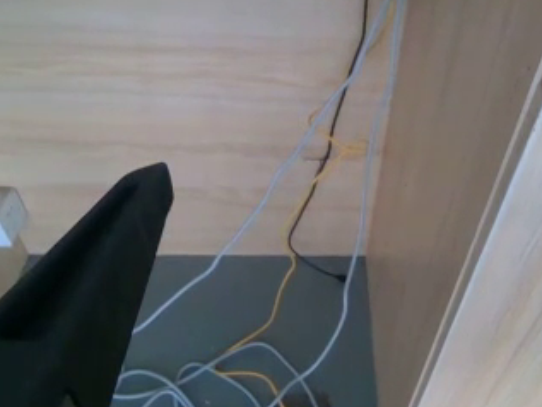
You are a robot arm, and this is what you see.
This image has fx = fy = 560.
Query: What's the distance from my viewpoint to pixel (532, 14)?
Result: Close to 0.376 meters.
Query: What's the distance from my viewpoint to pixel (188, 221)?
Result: Close to 1.209 meters.
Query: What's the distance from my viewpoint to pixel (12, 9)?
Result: Close to 0.913 meters.
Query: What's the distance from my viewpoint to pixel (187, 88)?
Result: Close to 0.982 meters.
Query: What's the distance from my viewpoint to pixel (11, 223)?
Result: Close to 1.146 meters.
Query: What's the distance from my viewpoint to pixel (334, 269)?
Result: Close to 1.229 meters.
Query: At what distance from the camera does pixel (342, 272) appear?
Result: It's about 1.221 meters away.
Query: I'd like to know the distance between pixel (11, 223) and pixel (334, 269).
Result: 0.620 meters
